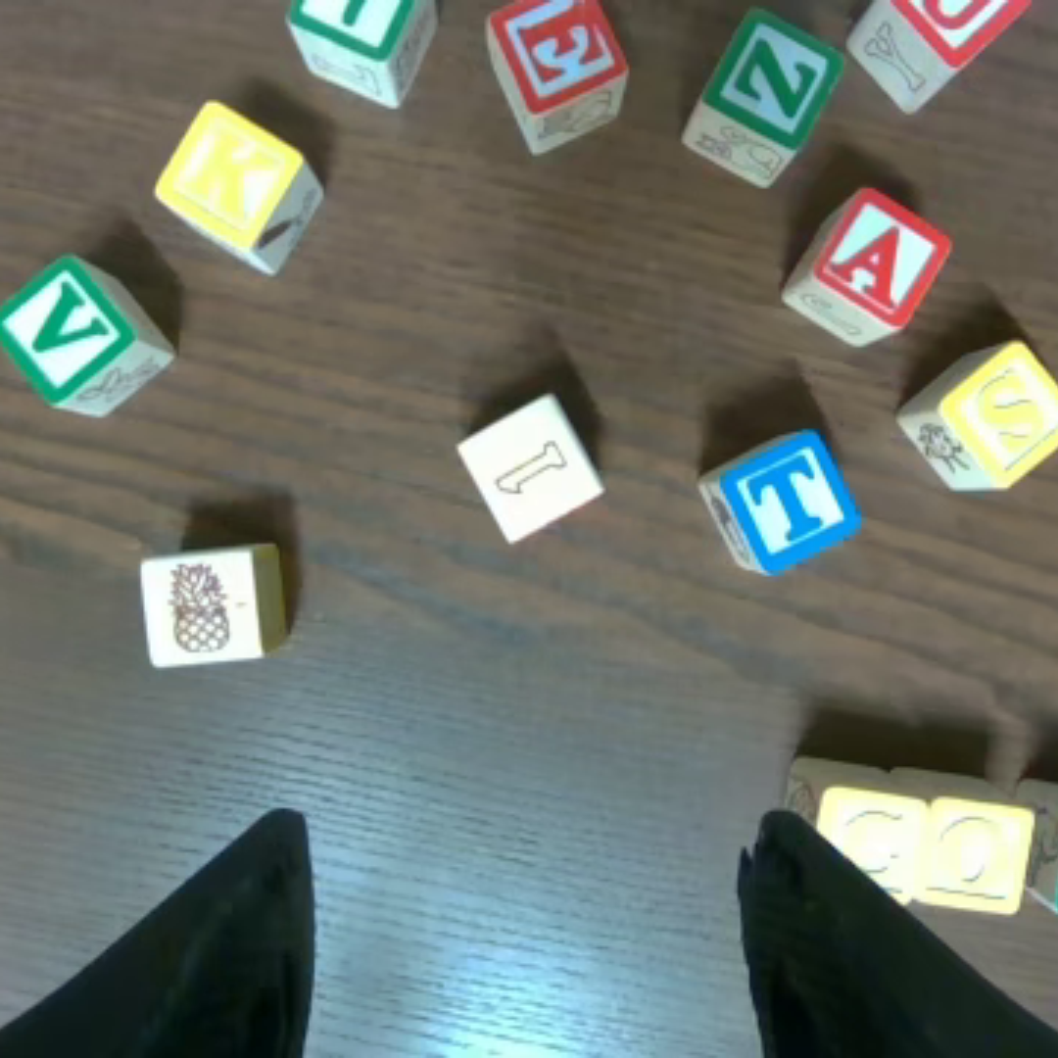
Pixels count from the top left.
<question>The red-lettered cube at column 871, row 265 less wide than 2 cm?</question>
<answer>no</answer>
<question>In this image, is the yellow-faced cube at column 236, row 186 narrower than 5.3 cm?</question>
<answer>yes</answer>
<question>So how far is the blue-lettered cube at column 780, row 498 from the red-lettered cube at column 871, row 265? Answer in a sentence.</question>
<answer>A string stretched from the blue-lettered cube at column 780, row 498 to the red-lettered cube at column 871, row 265 would measure 6.7 cm.</answer>
